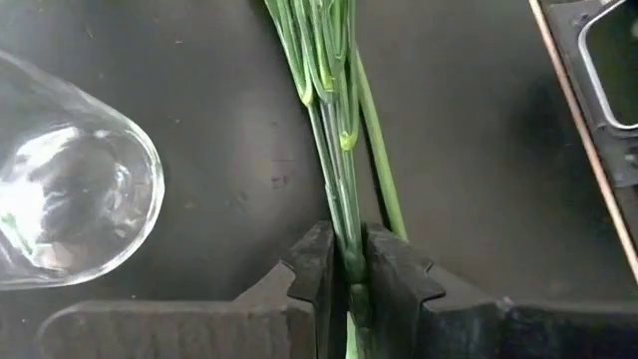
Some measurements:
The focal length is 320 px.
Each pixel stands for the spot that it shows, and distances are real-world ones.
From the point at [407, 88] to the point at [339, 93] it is 34 mm.
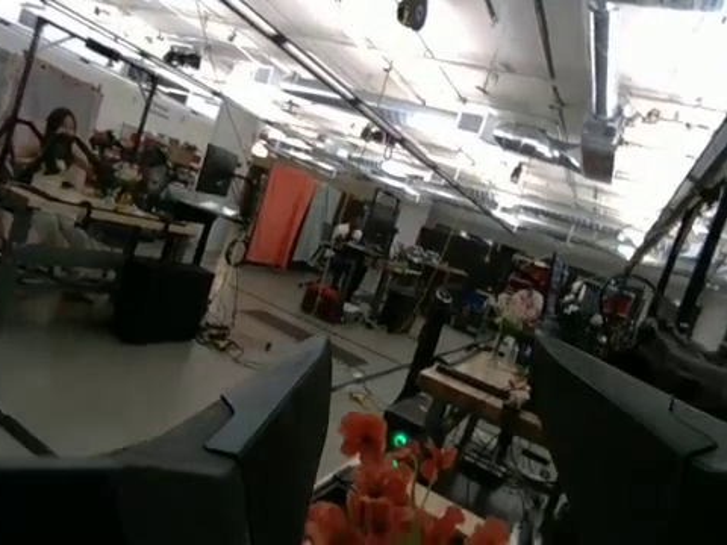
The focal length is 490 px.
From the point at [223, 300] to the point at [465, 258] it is 2602 mm.
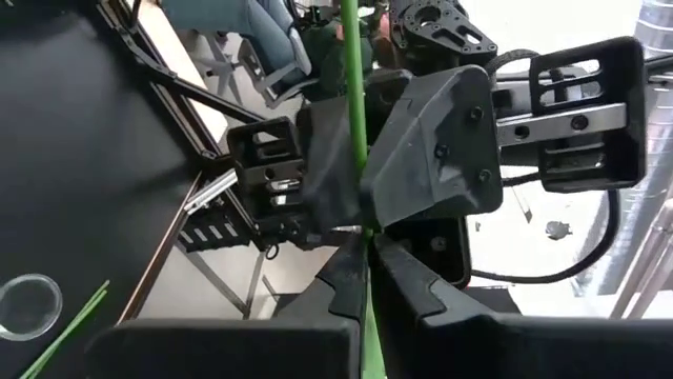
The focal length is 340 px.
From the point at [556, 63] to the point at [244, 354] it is 162 mm.
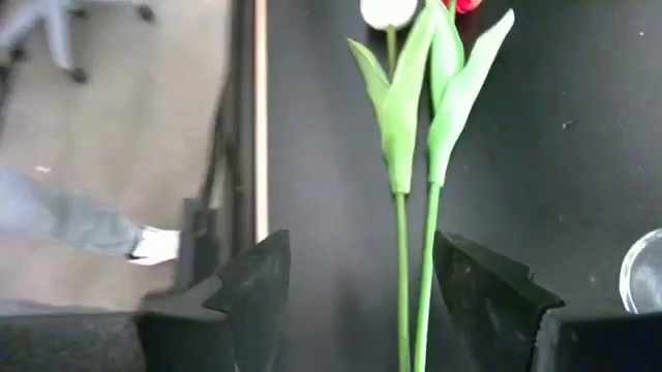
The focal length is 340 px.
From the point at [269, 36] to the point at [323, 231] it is 140 mm.
